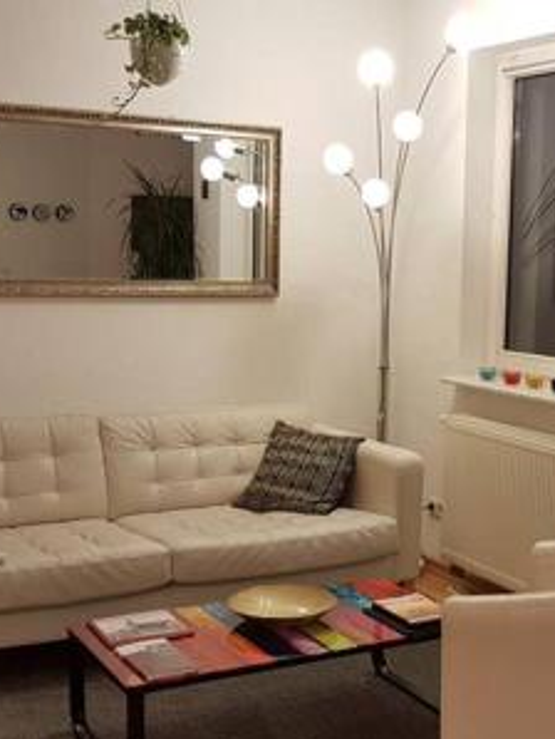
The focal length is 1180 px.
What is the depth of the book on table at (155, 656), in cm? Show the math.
Edges: (113, 649), (196, 672)
Physical size ≈ 22.8 cm
Apparent size = sqrt((196 - 113)^2 + (672 - 649)^2) = 86 px
Depth = focal length * physical size / apparent size = 1180 * 22.8 / 86 = 312.8 cm
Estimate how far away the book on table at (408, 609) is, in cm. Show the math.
Edges: (381, 610), (438, 602)
Physical size ≈ 17.4 cm
Apparent size = sqrt((438 - 381)^2 + (610 - 602)^2) = 58 px
Depth = focal length * physical size / apparent size = 1180 * 17.4 / 58 = 354.0 cm
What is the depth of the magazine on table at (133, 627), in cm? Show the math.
Edges: (95, 634), (183, 621)
Physical size ≈ 25.3 cm
Apparent size = sqrt((183 - 95)^2 + (634 - 621)^2) = 89 px
Depth = focal length * physical size / apparent size = 1180 * 25.3 / 89 = 335.4 cm
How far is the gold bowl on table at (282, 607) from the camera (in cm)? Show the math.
Edges: (226, 604), (337, 604)
Physical size ≈ 32.6 cm
Apparent size = 337 - 226 = 111 px
Depth = focal length * physical size / apparent size = 1180 * 32.6 / 111 = 346.6 cm
